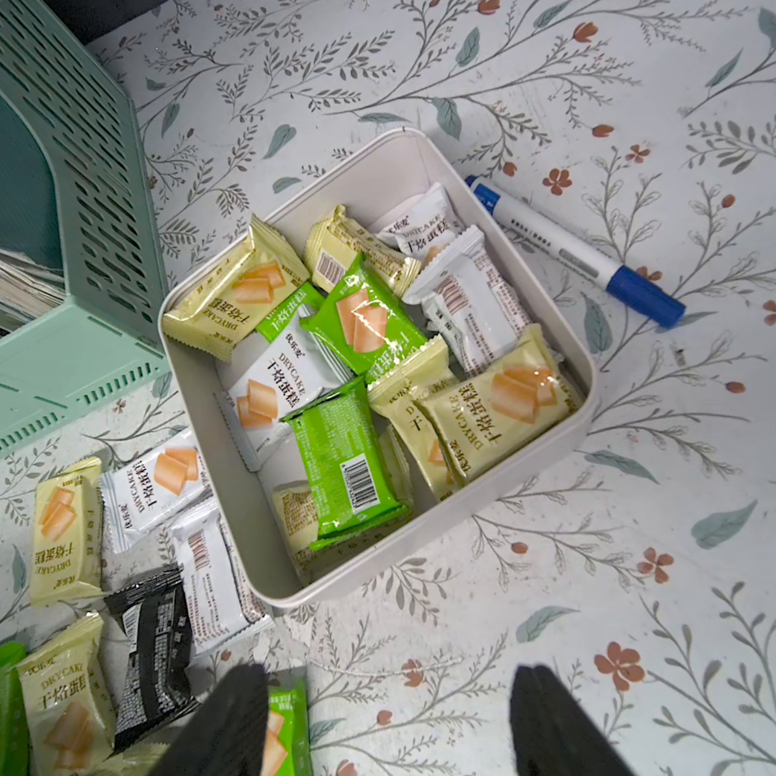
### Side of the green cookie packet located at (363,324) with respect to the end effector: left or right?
left

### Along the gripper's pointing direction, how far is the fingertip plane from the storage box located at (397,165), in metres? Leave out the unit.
0.264

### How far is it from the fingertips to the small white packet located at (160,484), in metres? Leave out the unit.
0.261

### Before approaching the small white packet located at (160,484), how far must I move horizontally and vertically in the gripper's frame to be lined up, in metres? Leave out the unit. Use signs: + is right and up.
[-0.148, -0.092]

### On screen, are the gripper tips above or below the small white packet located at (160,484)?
below

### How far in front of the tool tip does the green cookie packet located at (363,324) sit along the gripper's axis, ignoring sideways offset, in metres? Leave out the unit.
0.205

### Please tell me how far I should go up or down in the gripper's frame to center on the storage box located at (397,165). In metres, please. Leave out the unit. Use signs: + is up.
0.074

